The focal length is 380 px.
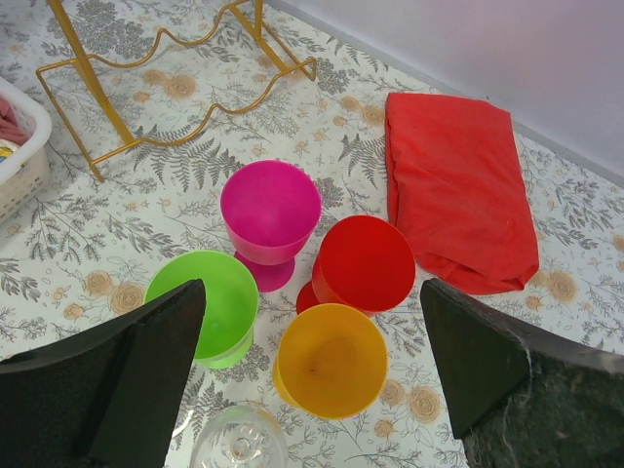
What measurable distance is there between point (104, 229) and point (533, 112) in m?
0.674

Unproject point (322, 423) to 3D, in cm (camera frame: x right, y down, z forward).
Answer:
(0.7, 20.3, 41.6)

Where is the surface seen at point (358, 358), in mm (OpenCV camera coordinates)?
(36, 101, 323)

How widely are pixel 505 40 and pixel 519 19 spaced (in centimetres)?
3.5

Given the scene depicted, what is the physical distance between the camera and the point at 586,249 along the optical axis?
56.1 cm

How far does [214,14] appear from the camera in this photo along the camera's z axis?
0.618m

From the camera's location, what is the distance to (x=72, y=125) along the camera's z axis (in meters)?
0.503

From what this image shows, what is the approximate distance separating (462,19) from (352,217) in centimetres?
42.8

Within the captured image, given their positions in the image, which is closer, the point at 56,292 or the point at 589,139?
the point at 56,292

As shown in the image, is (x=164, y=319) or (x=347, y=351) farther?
(x=347, y=351)

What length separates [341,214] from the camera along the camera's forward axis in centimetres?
51.7

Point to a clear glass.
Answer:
(239, 444)

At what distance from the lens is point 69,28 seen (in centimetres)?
36.7

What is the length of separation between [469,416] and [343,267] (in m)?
0.232

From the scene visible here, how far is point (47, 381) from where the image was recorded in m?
0.062

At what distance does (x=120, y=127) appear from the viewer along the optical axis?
461 millimetres

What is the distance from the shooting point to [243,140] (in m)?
0.535

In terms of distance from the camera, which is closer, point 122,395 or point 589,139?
point 122,395
